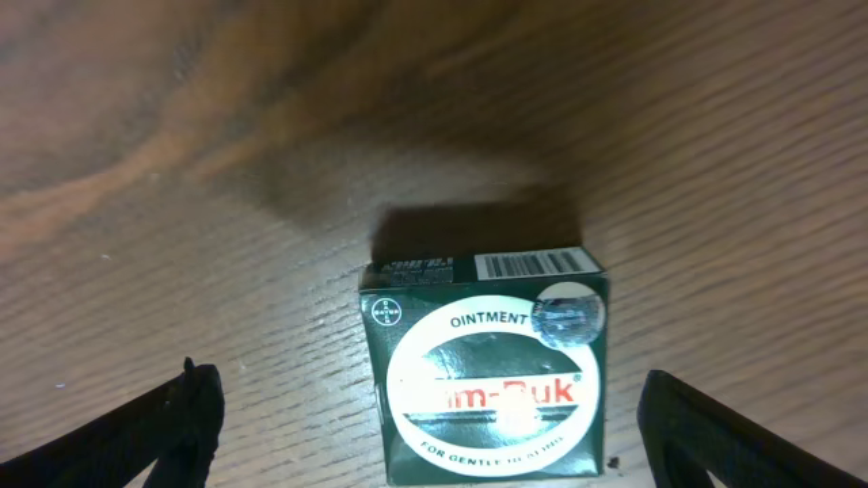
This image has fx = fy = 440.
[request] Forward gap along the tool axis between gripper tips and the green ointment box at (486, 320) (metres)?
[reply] 0.019 metres or so.
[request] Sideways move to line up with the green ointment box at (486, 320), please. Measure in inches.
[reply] That's 0.5 inches to the right.
